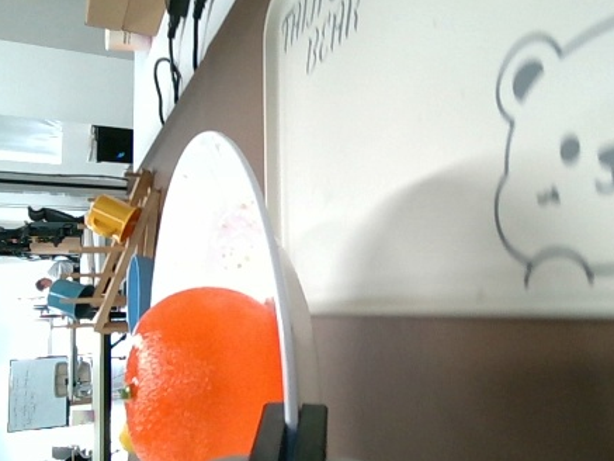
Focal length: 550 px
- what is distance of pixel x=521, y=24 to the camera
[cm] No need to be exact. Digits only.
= 22
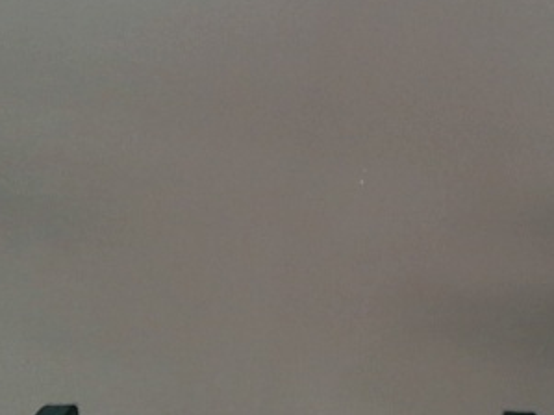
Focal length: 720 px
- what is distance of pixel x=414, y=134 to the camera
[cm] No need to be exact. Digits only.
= 57
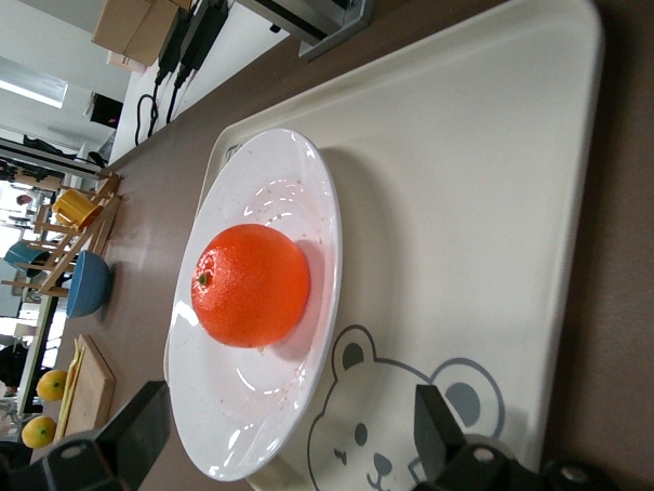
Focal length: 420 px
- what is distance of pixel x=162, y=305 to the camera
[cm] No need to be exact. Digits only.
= 51
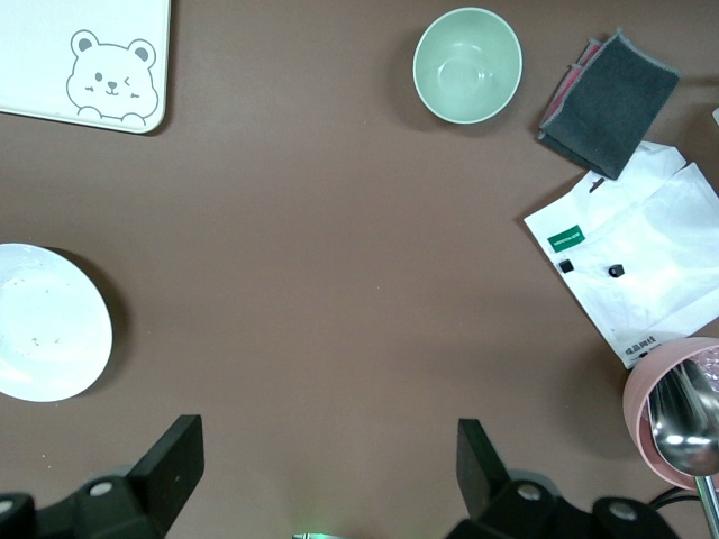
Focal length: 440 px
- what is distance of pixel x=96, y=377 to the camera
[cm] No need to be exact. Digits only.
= 60
